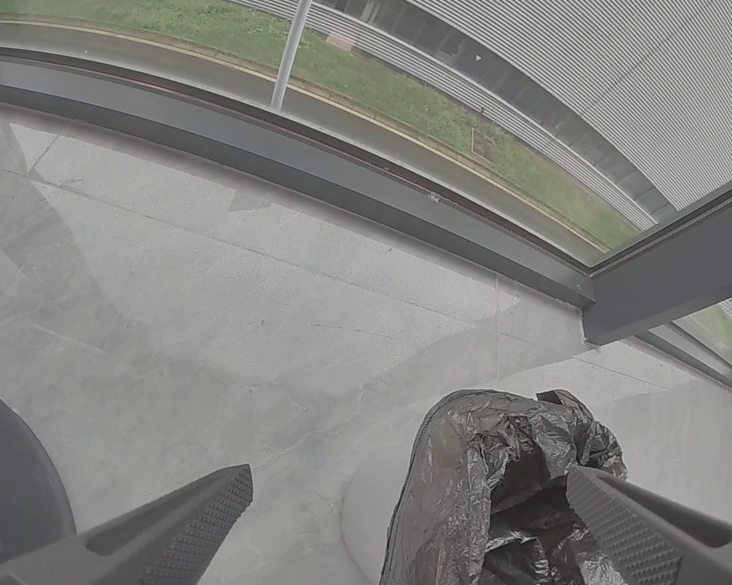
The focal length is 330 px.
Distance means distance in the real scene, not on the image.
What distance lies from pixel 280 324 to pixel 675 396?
44.86 inches

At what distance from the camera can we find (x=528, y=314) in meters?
0.604

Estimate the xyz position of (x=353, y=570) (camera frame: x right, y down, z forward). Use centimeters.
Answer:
(-2.3, 33.0, 32.6)

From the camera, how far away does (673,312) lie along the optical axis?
0.474 meters

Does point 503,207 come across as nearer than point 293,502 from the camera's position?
No

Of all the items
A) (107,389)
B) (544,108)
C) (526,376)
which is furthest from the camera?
(526,376)

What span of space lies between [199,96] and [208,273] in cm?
28.5

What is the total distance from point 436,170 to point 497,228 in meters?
0.165

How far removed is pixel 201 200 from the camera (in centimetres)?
44.6

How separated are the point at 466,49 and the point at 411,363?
429 millimetres

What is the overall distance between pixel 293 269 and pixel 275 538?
1.098ft

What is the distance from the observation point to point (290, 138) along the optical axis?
0.488m

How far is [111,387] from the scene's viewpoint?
1.042ft

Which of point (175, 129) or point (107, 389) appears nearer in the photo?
point (107, 389)

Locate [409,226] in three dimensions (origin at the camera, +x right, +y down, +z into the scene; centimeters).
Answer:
(7.1, -10.9, 54.2)

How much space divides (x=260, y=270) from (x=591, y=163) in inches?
21.02

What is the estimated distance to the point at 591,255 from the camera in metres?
0.635

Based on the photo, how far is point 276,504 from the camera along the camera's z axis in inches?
13.13

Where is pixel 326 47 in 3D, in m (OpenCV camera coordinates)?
(-0.059, -0.320, 0.386)

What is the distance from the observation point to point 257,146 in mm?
461

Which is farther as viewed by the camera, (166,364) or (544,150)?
(544,150)

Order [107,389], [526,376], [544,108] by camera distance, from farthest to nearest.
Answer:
[526,376], [544,108], [107,389]

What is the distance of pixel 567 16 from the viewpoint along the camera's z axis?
0.929 feet
